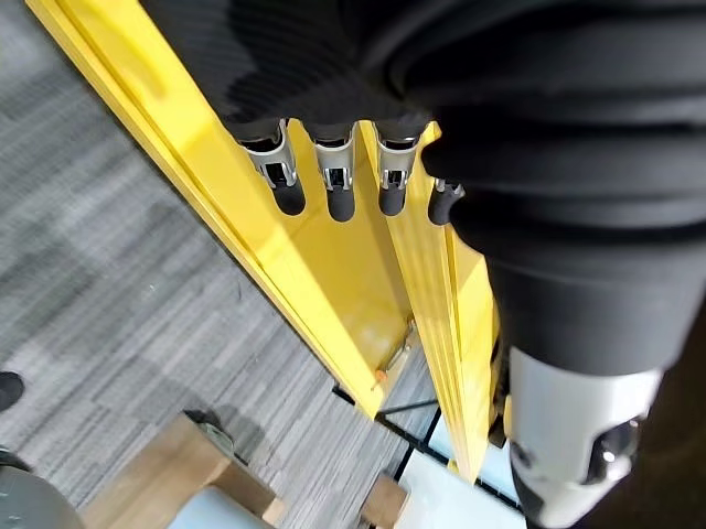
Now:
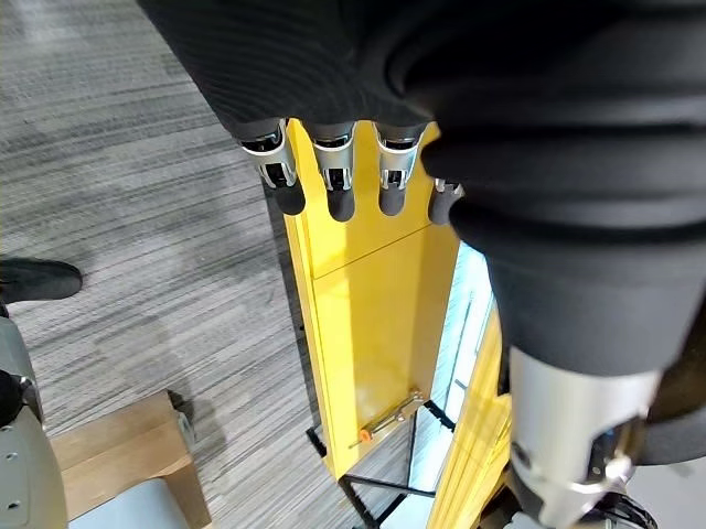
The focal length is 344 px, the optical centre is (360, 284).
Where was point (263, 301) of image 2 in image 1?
[233, 300]
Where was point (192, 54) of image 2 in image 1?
on the gripper
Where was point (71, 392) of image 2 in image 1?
[95, 450]
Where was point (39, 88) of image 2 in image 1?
out of view
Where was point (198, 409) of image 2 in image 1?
[221, 414]
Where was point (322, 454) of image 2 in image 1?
[352, 403]
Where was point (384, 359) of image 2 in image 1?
[369, 305]
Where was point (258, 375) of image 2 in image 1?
[263, 363]
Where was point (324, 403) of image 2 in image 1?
[331, 366]
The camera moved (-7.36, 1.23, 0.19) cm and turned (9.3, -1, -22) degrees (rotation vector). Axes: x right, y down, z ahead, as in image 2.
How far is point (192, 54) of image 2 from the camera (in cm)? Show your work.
Match in image 1: it moves with the camera, so can't triangulate
Depth by eye ≈ 7.3 cm
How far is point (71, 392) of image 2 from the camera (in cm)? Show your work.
Match in image 1: (95, 450)
Lens distortion: small
With the camera's turn undone = (95, 450) rotated by (-9.3, 1, 22) degrees = (31, 399)
Disparity in x = 31 - 71 = -40 px
Pixels from centre = 31 - 360 = -329 px
Depth = (focal length × move right - pixels from centre × move ahead) / disparity = (344 × (-7.36) - (-329) × 0.19) / (-40) = (-2531.84 - (-62.51)) / (-40) = -2469.33 / (-40) = 61.7 cm
